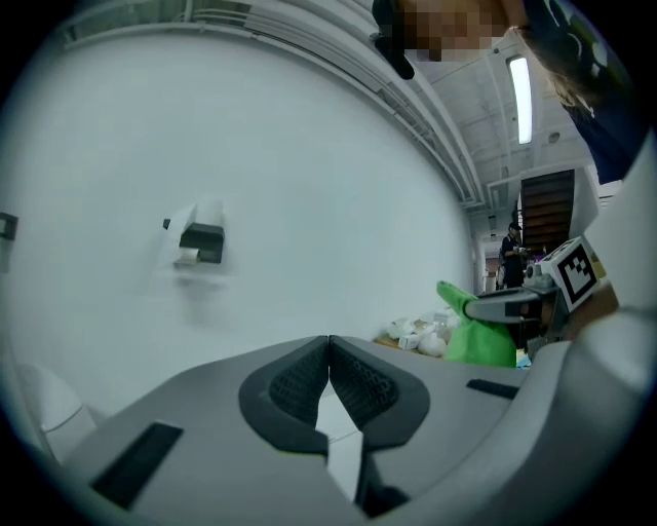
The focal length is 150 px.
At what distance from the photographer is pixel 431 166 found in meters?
1.70

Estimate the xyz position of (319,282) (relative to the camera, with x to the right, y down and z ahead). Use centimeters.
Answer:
(-4.2, 9.2, 68.1)

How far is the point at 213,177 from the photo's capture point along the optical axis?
470mm

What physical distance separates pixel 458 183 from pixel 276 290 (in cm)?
343.6

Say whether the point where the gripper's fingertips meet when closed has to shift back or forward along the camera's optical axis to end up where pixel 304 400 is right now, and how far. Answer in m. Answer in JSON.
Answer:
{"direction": "back", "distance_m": 0.034}

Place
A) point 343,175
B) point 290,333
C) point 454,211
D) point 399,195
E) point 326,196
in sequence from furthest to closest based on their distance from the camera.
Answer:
1. point 454,211
2. point 399,195
3. point 343,175
4. point 326,196
5. point 290,333

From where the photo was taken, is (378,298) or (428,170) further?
(428,170)

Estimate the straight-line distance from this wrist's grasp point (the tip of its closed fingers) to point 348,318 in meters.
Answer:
0.69

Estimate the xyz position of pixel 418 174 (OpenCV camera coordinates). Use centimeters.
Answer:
(93.6, -92.0, 137.6)

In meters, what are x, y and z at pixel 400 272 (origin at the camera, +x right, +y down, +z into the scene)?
(0.491, 0.078, 1.007)

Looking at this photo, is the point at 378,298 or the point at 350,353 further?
the point at 378,298

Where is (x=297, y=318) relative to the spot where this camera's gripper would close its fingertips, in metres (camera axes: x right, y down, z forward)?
(-0.141, 0.186, 0.504)

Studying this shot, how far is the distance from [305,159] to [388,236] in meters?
0.67

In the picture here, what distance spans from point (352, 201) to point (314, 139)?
0.41 metres

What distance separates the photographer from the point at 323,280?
27.24 inches

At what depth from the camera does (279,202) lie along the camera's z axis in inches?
23.98

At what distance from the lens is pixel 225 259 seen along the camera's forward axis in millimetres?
491

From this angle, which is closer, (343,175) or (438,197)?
(343,175)

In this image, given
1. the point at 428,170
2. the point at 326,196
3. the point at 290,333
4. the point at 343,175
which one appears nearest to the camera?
the point at 290,333

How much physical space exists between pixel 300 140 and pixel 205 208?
58.7 centimetres

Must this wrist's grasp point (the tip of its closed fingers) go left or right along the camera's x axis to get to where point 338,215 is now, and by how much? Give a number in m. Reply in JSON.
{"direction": "right", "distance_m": 0.037}

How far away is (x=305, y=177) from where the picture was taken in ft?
2.23

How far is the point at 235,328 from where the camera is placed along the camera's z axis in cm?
48.8

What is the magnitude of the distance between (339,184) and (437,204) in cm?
150.0

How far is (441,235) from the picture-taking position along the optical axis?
152.4 cm

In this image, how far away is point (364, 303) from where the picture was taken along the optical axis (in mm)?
813

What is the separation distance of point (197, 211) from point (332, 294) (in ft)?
2.02
